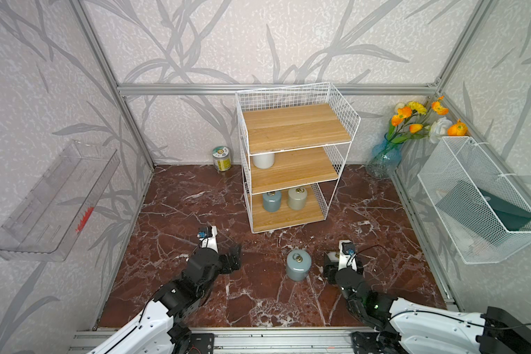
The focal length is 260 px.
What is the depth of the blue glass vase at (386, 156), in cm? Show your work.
Opposite edges: (374, 178), (397, 133)
True size: about 21.7 cm
Size in the image = sqrt((397 - 374)^2 + (178 - 133)^2) = 51 px
Depth = focal length * true size / size in the image = 260 * 21.7 / 51 = 110.6 cm
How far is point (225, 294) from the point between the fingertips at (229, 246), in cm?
16.9
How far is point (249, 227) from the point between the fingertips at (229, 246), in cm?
19.2
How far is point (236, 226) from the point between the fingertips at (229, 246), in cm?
20.8
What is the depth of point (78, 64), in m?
0.79
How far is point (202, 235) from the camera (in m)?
0.69
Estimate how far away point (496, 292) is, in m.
0.75
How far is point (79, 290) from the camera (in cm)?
80.2
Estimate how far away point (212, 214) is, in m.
1.06
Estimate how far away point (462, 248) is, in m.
0.73
